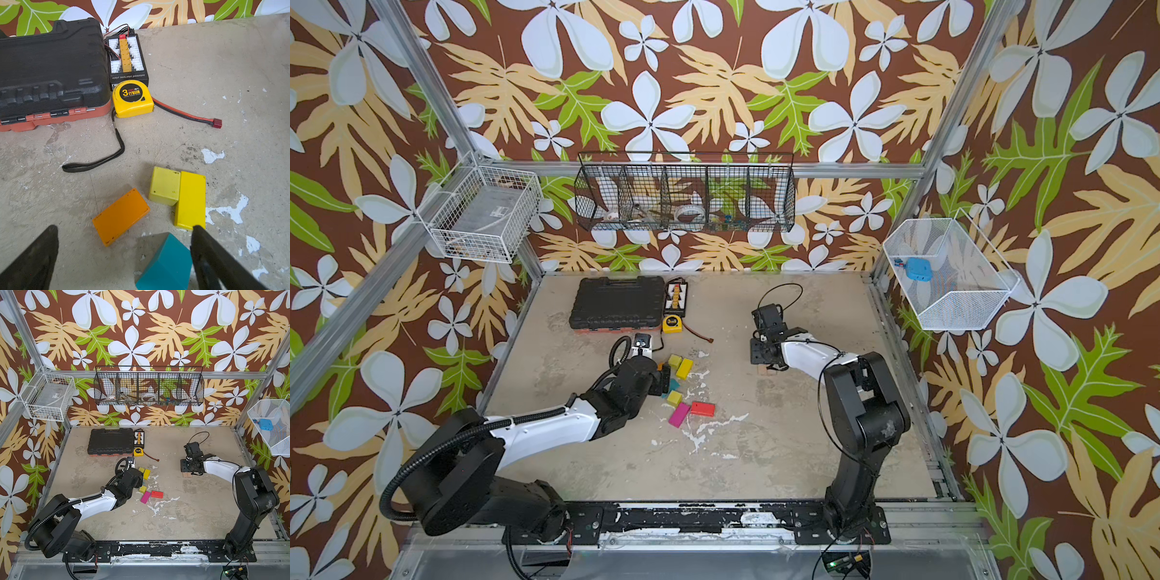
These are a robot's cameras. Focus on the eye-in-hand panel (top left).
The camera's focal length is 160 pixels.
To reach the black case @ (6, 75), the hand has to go left.
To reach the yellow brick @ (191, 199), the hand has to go right.
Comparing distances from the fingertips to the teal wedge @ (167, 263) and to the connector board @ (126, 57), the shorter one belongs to the teal wedge.
